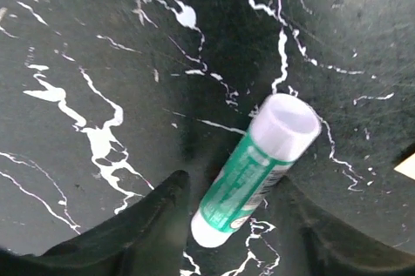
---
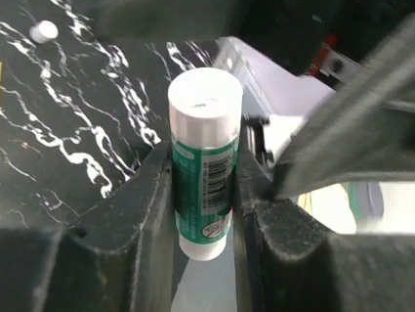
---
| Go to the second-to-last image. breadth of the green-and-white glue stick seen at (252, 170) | 1.9 centimetres |
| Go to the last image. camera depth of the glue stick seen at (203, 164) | 11.3 centimetres |
